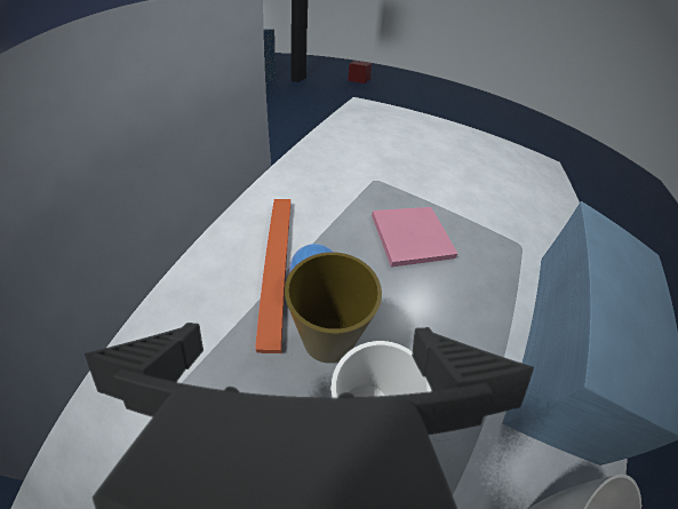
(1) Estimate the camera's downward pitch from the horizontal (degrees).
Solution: 49
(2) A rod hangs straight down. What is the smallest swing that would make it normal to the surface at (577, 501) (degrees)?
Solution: 88
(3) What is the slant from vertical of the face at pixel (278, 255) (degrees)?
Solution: 90
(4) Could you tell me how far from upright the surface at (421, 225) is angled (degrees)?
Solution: 90
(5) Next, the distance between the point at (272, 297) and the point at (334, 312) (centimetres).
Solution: 6.5
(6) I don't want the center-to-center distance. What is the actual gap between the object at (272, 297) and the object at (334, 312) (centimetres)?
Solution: 1.9
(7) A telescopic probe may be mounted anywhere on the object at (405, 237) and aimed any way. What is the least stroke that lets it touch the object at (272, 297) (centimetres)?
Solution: 11.1
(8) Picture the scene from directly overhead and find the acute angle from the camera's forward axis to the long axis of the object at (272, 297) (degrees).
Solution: 8
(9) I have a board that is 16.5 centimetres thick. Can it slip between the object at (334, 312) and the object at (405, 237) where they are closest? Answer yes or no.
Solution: no
